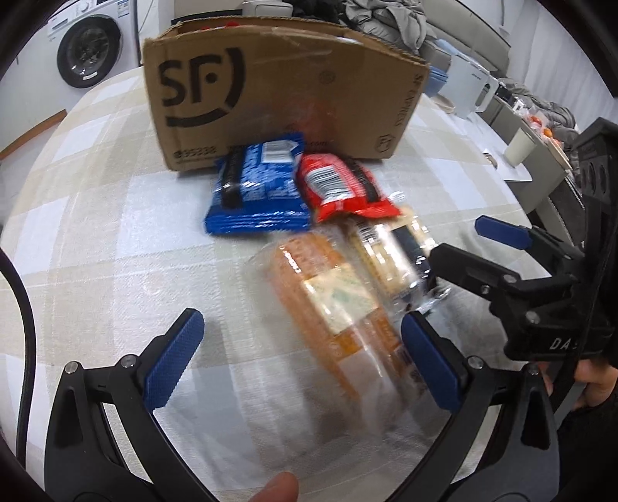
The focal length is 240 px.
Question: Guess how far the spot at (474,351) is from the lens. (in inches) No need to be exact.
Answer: The spot at (474,351) has a depth from the camera of 5 in.

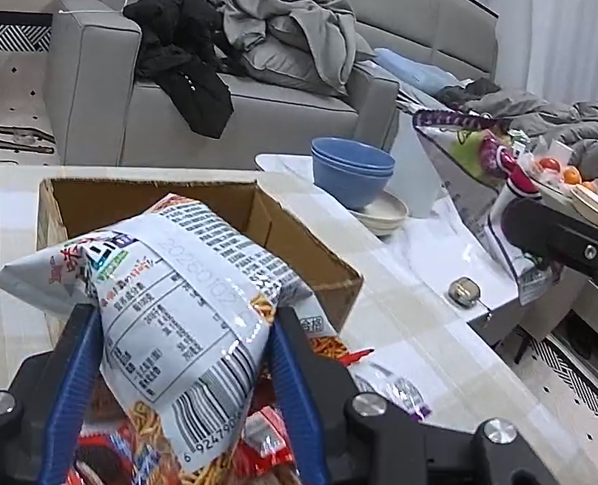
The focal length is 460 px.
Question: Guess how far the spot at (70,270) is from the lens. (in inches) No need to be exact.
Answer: The spot at (70,270) has a depth from the camera of 5 in.

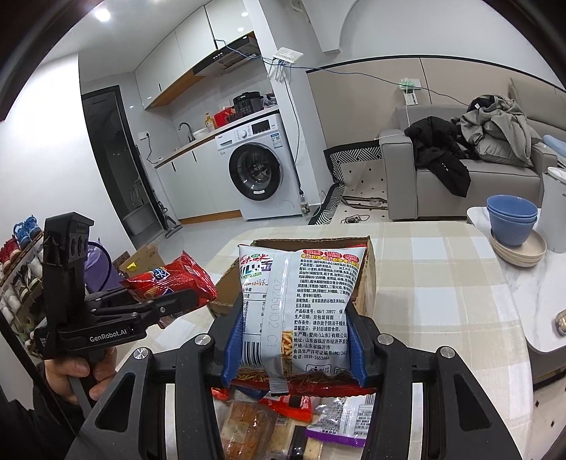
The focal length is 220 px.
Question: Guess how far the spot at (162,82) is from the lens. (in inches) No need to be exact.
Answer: The spot at (162,82) has a depth from the camera of 68 in.

